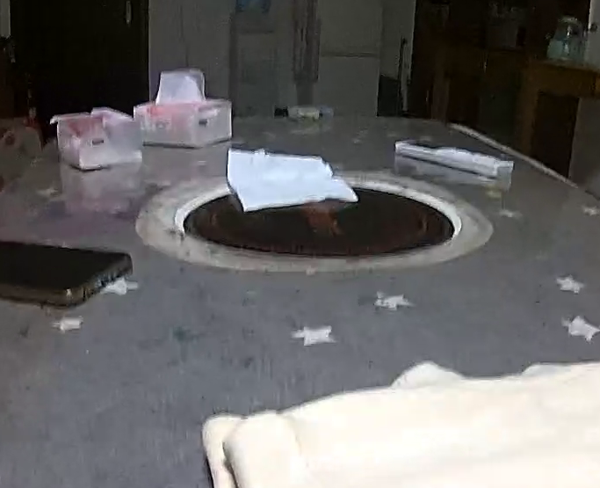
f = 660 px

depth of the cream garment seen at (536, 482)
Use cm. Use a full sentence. From the lens, the cream garment seen at (536, 482) is about 20.6 cm away.
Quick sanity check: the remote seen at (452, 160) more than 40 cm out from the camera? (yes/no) Yes.
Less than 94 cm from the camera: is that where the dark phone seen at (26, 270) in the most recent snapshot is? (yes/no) Yes.
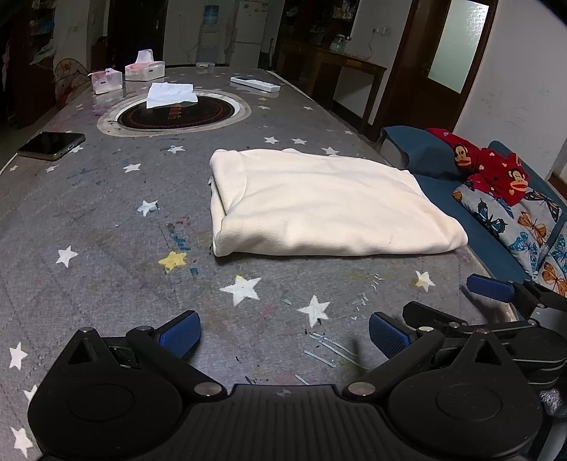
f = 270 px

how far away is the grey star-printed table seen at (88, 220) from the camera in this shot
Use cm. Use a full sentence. The grey star-printed table seen at (88, 220) sits 20.4 cm from the camera.
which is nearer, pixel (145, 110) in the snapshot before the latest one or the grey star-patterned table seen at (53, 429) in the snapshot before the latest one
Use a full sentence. Measured from the camera, the closer of pixel (145, 110) in the snapshot before the latest one and the grey star-patterned table seen at (53, 429) in the snapshot before the latest one is the grey star-patterned table seen at (53, 429) in the snapshot before the latest one.
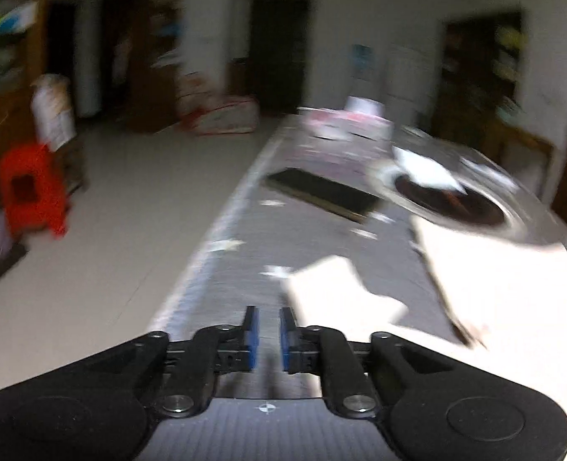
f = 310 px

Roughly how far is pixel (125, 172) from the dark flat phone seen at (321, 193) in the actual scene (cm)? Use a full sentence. Taking depth into account, pixel (125, 172) and the dark flat phone seen at (321, 193) are 227.4 cm apart.
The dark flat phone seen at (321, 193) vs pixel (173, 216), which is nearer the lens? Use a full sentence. Between pixel (173, 216) and the dark flat phone seen at (321, 193), the nearer to the camera turns out to be the dark flat phone seen at (321, 193).
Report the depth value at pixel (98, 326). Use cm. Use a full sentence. The depth of pixel (98, 326) is 97.3 cm.
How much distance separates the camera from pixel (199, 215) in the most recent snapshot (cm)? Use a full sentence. Looking through the camera, pixel (199, 215) in the most recent snapshot is about 174.0 cm away.
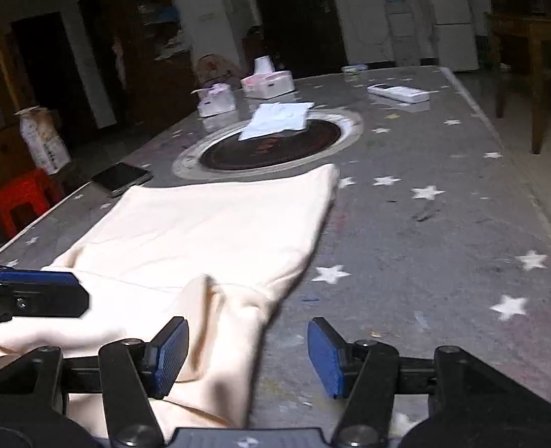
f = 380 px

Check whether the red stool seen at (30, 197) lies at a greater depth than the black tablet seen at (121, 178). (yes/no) Yes.
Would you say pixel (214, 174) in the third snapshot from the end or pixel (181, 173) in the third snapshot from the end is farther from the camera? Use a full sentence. As for pixel (214, 174) in the third snapshot from the end and pixel (181, 173) in the third snapshot from the end, the farther away is pixel (181, 173) in the third snapshot from the end.
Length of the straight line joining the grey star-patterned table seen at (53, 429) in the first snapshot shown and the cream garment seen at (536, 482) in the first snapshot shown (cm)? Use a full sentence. The vector from the grey star-patterned table seen at (53, 429) in the first snapshot shown to the cream garment seen at (536, 482) in the first snapshot shown has a length of 21.2 cm.
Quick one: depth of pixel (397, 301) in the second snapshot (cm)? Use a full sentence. From the lens, pixel (397, 301) in the second snapshot is about 21.0 cm away.
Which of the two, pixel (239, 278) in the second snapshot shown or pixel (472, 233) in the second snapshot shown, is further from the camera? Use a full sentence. Given pixel (239, 278) in the second snapshot shown and pixel (472, 233) in the second snapshot shown, the farther one from the lens is pixel (472, 233) in the second snapshot shown.
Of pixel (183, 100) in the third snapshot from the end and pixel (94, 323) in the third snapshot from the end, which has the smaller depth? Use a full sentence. For pixel (183, 100) in the third snapshot from the end versus pixel (94, 323) in the third snapshot from the end, closer to the camera is pixel (94, 323) in the third snapshot from the end.
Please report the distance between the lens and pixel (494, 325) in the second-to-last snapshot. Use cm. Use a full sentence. The image puts pixel (494, 325) in the second-to-last snapshot at a depth of 22.2 cm.
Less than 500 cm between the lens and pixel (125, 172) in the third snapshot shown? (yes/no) Yes.
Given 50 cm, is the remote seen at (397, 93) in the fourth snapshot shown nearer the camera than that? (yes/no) No.
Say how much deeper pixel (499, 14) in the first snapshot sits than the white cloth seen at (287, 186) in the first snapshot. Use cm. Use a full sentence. The distance from the camera to pixel (499, 14) in the first snapshot exceeds that to the white cloth seen at (287, 186) in the first snapshot by 329.9 cm.
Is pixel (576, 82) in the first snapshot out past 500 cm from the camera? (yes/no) No.
